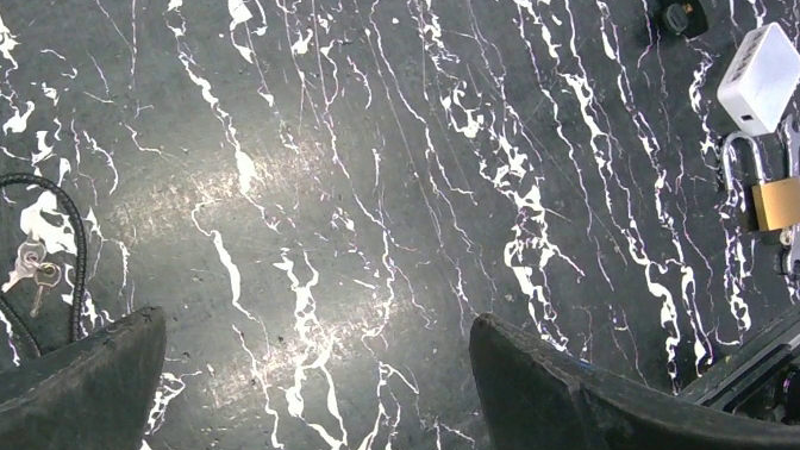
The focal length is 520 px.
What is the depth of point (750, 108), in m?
0.521
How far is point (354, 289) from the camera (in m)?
0.376
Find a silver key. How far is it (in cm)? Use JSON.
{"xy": [48, 273], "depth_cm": 30.2}
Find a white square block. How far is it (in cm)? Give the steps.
Position in the image: (766, 67)
Opposite edges: (738, 125), (784, 33)
Apparent size = sqrt((784 - 738)**2 + (125 - 33)**2) = 103 px
Physical size ~ 11.0 cm
Depth = focal length * physical size / apparent size = 520 * 11.0 / 103 = 55.5 cm
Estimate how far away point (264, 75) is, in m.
0.354
